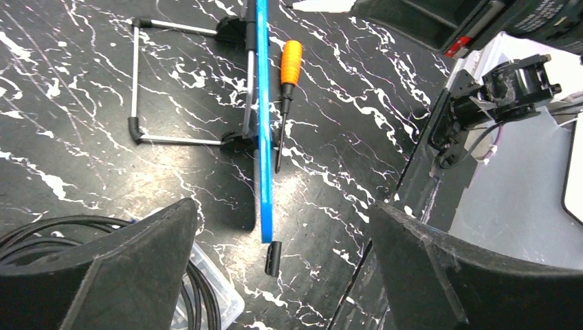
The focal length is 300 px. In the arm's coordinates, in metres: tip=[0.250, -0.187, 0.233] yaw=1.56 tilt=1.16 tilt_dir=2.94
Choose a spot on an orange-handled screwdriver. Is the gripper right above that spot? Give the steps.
Orange-handled screwdriver: pixel (292, 48)
Going straight down, the gripper lands at: (209, 224)
Gap right in the picture ≈ 0.093 m
Gap up in the picture ≈ 0.241 m
Picture right, in the arm's axes = (cos(yaw), sin(yaw)) = (cos(1.56), sin(1.56)) = (0.011, 1.000)
Picture up, in the arm's axes = (-sin(yaw), cos(yaw)) = (-1.000, 0.011)
Move = gap right × picture right + gap up × picture up = 0.093 × (0.011, 1.000) + 0.241 × (-1.000, 0.011) = (-0.240, 0.096) m
Target = tip + move = (0.250, -0.187) + (-0.240, 0.096) = (0.010, -0.091) m
Length of the move = √((-0.240)² + 0.096²) = 0.258 m
Lined up (within 0.02 m)? 0.258 ≥ 0.02, so no
